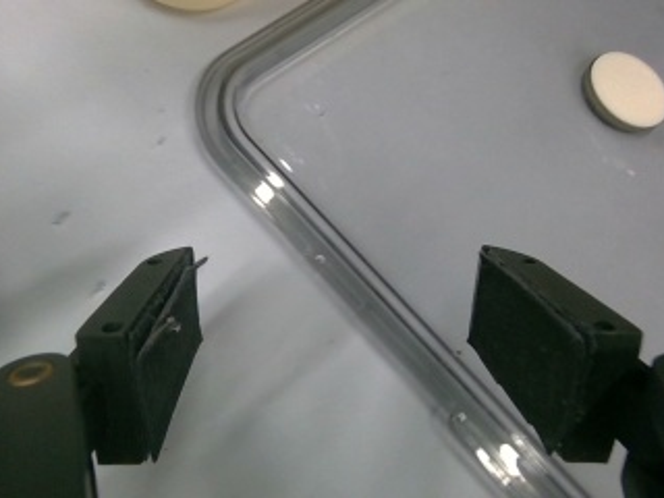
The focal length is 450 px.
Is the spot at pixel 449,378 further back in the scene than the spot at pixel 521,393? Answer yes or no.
Yes
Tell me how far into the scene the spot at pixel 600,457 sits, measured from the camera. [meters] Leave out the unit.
0.076
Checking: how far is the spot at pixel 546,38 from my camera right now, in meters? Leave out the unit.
0.195
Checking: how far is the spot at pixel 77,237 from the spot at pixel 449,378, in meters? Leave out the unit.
0.111
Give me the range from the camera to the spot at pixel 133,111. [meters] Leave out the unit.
0.132
